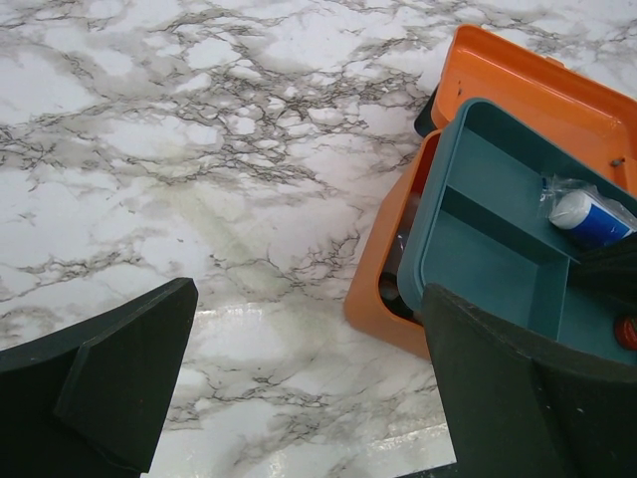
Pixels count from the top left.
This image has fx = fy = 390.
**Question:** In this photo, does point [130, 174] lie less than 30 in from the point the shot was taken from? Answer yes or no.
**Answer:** yes

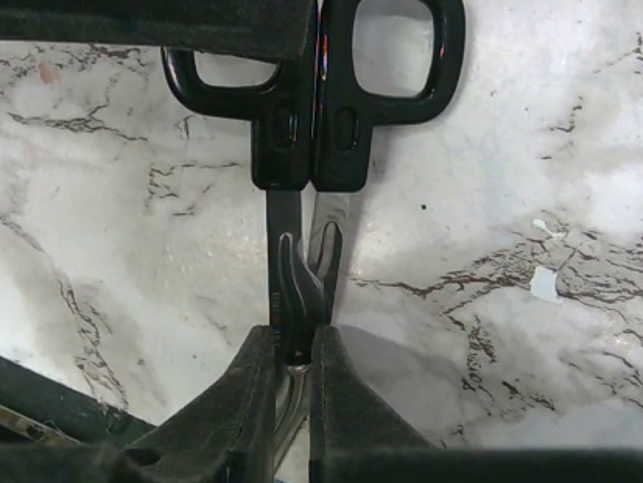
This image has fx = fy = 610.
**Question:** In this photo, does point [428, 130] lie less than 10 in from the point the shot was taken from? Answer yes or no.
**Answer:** yes

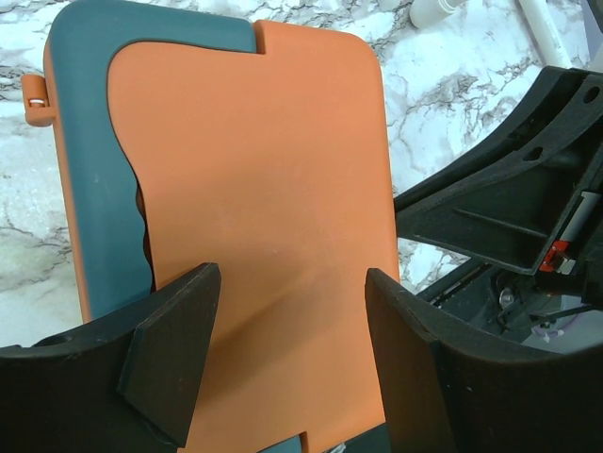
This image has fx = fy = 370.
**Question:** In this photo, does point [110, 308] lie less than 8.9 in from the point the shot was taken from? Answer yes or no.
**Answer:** yes

